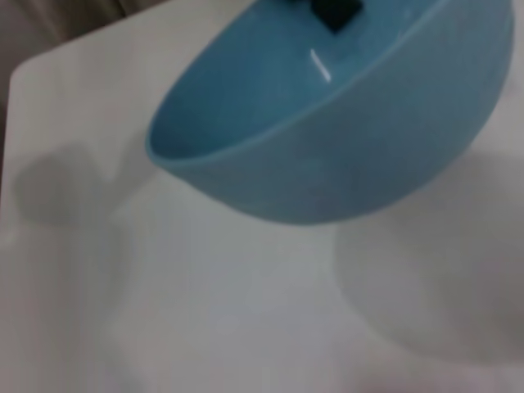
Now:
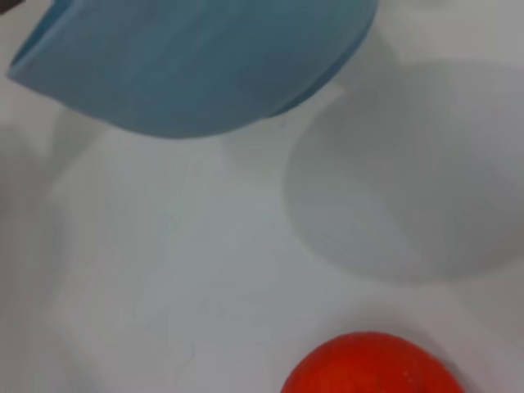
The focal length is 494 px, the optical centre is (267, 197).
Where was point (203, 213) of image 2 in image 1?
[262, 260]
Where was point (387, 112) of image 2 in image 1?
[448, 195]
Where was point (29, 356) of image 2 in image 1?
[85, 368]
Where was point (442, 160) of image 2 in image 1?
[497, 252]
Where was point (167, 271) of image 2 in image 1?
[223, 310]
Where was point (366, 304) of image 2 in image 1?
[412, 380]
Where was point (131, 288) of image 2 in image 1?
[188, 320]
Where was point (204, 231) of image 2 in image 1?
[261, 278]
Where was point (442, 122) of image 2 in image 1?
[500, 215]
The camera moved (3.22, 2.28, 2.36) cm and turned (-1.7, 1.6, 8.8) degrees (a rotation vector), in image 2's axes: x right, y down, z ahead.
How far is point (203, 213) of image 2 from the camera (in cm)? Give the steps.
In image 1: (262, 260)
Lens distortion: small
Without the rotation = (262, 260) rotated by (1.7, -1.6, -8.8) degrees = (257, 246)
Parallax in x = 257 − 203 = 54 px
Pixels from centre = 257 − 267 = -10 px
Depth = (focal length × move right − pixels from centre × move ahead) / parallax = (494 × 3.22 − (-10) × 2.36) / 54 = (1590.68 − (-23.6)) / 54 = 1614.28 / 54 = 29.9 cm
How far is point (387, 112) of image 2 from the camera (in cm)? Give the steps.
In image 1: (448, 195)
Lens distortion: small
Without the rotation = (448, 195) rotated by (1.7, -1.6, -8.8) degrees = (429, 154)
Parallax in x = 429 − 387 = 42 px
Pixels from centre = 429 − 267 = 162 px
Depth = (focal length × move right − pixels from centre × move ahead) / parallax = (494 × 3.22 − 162 × 2.36) / 42 = (1590.68 − 382.32) / 42 = 1208.36 / 42 = 28.8 cm
